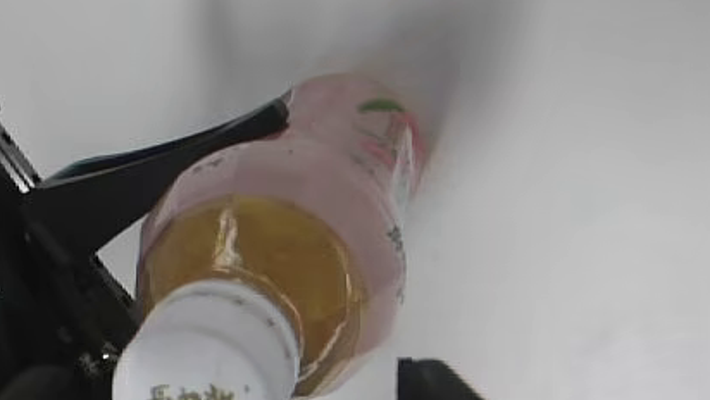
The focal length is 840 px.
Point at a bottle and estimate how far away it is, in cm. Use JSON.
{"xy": [271, 273], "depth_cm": 16.9}
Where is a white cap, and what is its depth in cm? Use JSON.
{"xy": [207, 373], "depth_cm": 14.3}
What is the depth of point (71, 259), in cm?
23.6
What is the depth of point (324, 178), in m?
0.191
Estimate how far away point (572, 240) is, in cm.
31.1
